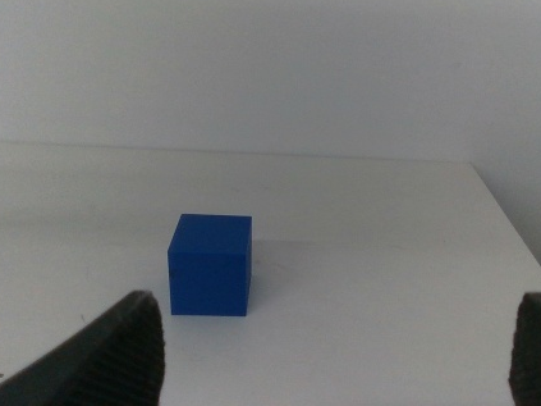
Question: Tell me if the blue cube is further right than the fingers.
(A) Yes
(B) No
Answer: B

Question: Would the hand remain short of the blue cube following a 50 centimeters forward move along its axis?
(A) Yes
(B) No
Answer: B

